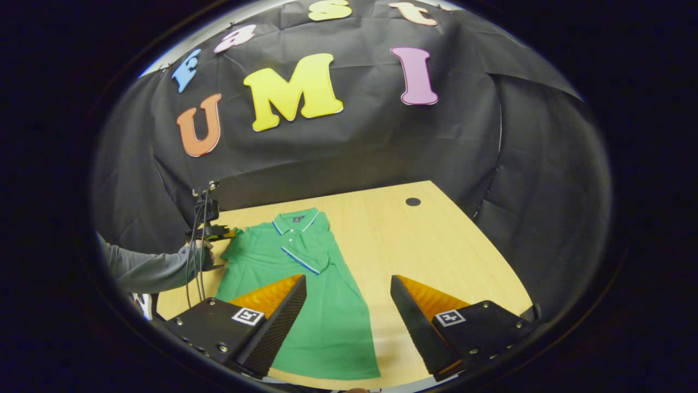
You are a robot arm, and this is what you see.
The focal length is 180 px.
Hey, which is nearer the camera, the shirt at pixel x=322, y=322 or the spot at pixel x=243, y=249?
shirt at pixel x=322, y=322
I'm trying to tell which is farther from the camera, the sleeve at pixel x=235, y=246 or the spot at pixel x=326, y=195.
spot at pixel x=326, y=195
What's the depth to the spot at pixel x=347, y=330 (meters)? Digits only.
0.251
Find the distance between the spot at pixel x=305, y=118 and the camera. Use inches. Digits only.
22.0
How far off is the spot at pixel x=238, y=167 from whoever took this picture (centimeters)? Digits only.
63.2
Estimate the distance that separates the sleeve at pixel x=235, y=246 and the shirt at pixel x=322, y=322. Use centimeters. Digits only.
42.6
